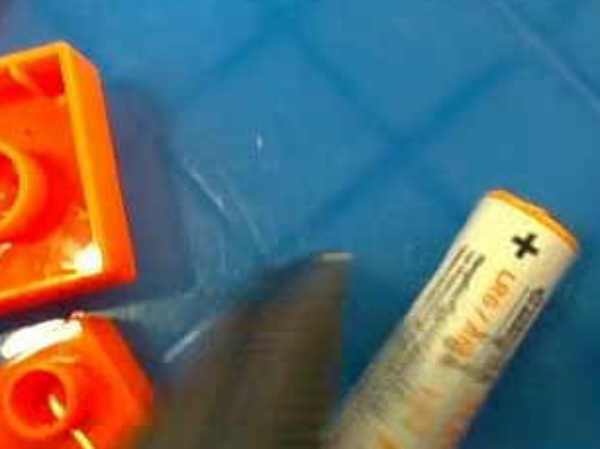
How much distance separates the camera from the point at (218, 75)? 12.2 centimetres
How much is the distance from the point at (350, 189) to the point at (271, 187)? 1.2 centimetres
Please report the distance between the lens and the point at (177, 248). 11.7 centimetres
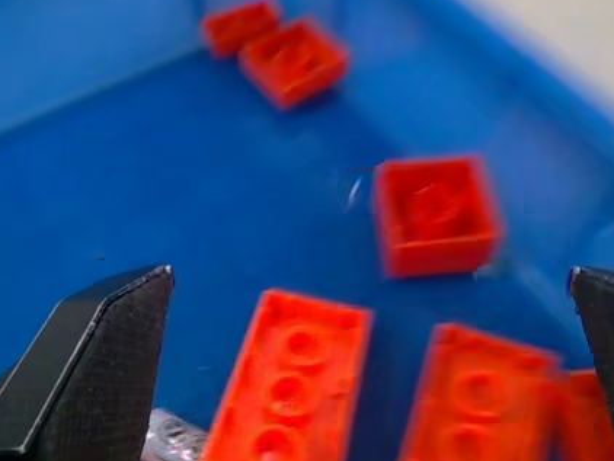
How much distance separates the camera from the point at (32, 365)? 6.5 centimetres
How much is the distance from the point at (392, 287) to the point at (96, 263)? 9.6 centimetres
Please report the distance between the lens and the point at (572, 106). 14.9 centimetres
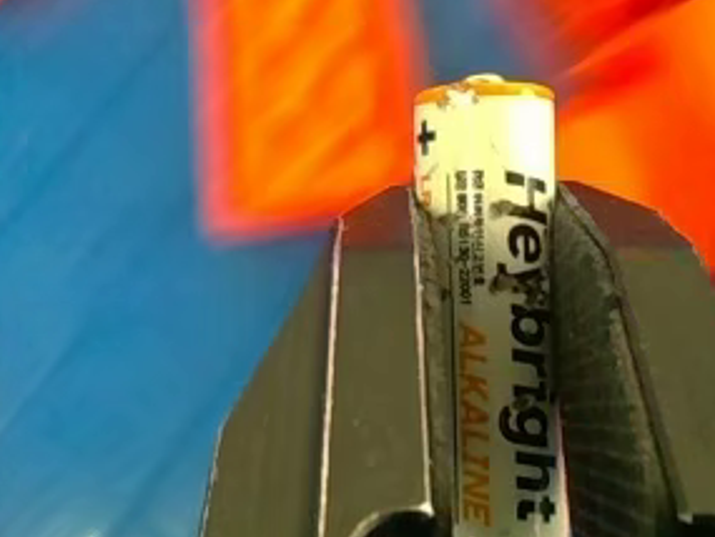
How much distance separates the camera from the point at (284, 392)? 6.9 centimetres
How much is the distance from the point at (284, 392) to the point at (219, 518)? 1.0 centimetres
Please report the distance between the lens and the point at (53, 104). 19.8 centimetres
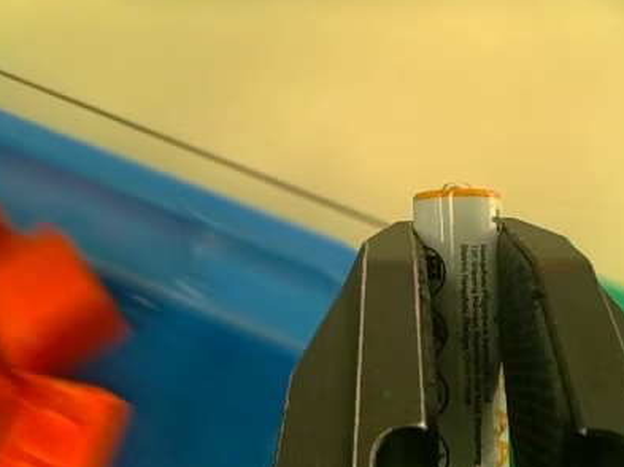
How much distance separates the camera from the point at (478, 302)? 8.8 centimetres
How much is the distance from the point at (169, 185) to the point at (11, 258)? 5.2 centimetres
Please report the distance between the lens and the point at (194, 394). 19.9 centimetres
